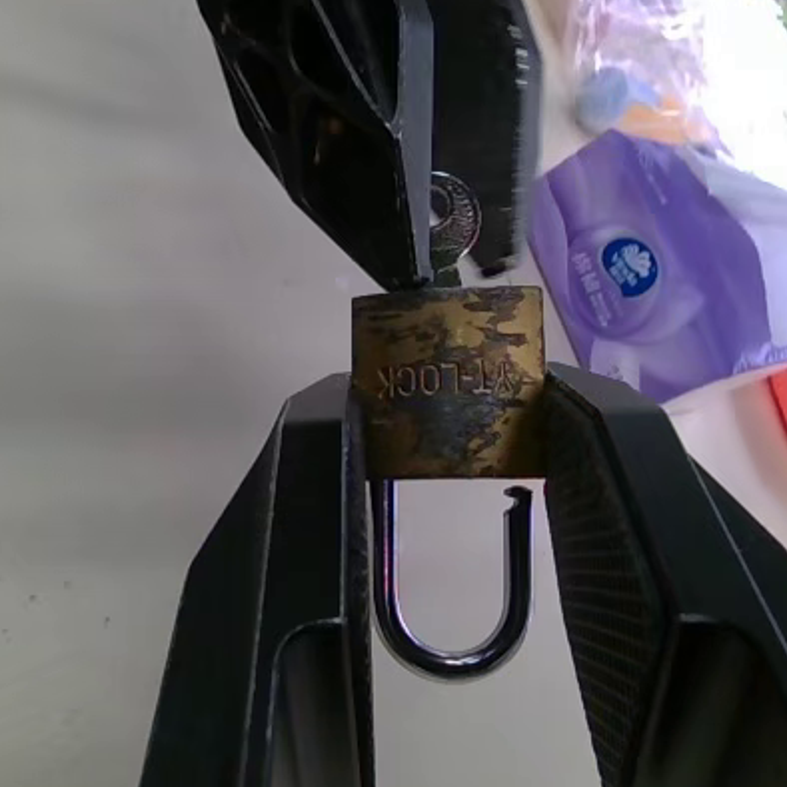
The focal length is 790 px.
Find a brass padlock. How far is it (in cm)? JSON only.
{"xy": [446, 358], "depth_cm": 9.5}
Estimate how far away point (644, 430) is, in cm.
7.5
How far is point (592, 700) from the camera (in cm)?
7.6
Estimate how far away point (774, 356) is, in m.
0.25
